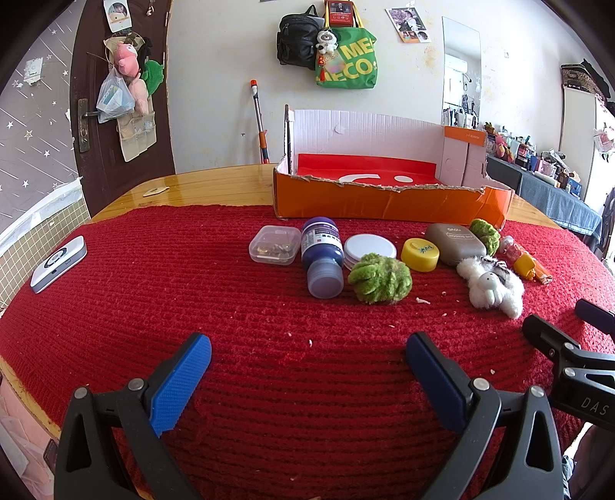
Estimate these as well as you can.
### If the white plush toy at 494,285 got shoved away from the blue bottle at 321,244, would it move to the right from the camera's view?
yes

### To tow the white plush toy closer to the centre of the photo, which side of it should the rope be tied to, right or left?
left

